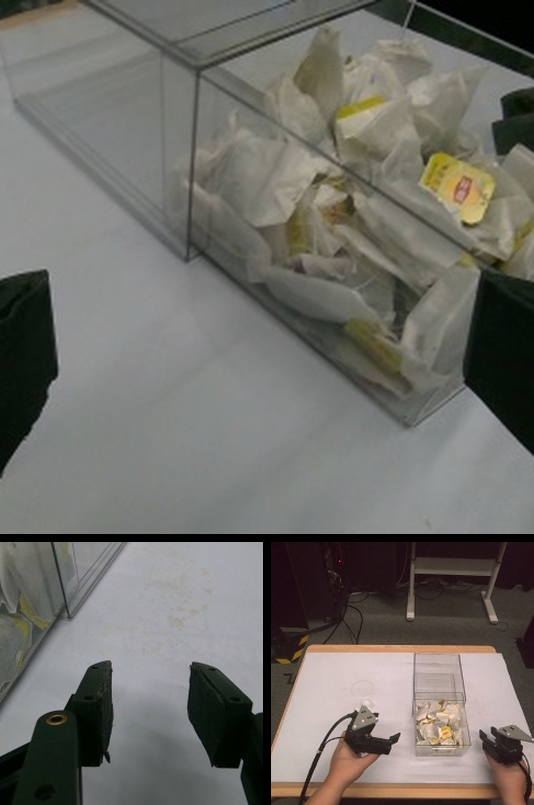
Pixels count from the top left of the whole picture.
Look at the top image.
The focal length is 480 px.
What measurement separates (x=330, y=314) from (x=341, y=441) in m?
0.05

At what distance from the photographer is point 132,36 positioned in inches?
7.49

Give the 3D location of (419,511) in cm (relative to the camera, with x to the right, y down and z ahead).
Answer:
(6.0, 9.7, 19.8)

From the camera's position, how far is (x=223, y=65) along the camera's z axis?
0.604 feet

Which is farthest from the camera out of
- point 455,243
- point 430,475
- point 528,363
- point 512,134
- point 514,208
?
point 512,134

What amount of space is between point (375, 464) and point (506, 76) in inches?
7.62

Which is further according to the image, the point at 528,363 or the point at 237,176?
the point at 237,176

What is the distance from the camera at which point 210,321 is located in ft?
0.78

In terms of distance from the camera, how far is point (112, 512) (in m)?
0.18

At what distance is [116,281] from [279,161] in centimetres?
10.2

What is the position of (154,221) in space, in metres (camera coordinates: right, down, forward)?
(-0.063, -0.025, 0.262)

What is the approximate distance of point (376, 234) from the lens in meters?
0.20

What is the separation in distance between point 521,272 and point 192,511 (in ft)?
0.55

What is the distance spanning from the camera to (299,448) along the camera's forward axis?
0.20 m

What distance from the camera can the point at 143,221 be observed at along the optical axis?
269 mm

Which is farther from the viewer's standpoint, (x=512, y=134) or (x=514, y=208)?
(x=512, y=134)

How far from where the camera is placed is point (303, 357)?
234mm
